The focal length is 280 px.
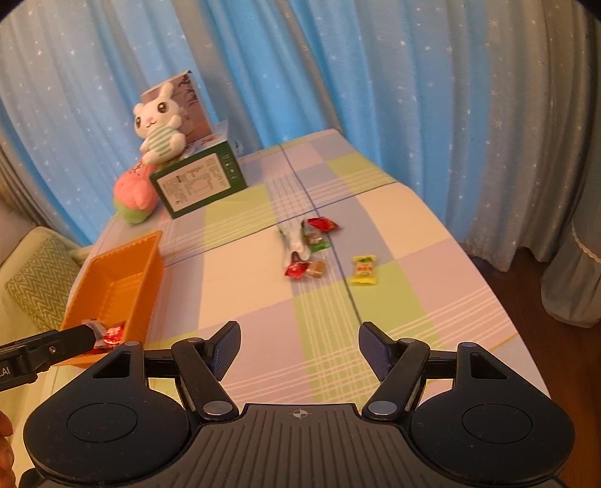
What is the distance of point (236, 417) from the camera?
0.181 ft

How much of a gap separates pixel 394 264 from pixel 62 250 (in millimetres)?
1512

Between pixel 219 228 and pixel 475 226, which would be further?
pixel 475 226

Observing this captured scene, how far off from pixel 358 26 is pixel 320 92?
0.255 metres

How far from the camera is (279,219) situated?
1.692ft

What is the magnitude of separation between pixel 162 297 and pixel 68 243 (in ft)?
4.332

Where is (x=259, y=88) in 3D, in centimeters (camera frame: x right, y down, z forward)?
(-12.9, -55.1, 78.0)

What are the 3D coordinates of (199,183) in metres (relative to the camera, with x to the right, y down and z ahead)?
(-0.229, -0.177, 0.603)

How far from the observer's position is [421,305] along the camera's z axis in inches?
12.44

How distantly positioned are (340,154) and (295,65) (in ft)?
1.132

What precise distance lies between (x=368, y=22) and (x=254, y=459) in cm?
92.1

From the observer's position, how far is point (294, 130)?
0.887 meters

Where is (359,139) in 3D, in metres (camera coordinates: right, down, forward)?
(0.204, -0.408, 0.881)

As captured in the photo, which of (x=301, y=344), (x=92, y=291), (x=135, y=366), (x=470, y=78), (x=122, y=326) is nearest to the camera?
(x=135, y=366)

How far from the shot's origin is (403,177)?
93.4 cm

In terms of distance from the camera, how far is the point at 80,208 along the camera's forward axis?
3.740 ft

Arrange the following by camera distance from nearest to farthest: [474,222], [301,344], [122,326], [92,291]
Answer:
1. [301,344]
2. [122,326]
3. [92,291]
4. [474,222]

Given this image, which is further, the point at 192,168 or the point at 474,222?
the point at 474,222

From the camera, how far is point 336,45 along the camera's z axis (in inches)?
25.27

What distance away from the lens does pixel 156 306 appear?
44.3 cm

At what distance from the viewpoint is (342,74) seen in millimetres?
711

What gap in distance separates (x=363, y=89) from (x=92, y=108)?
98.3cm
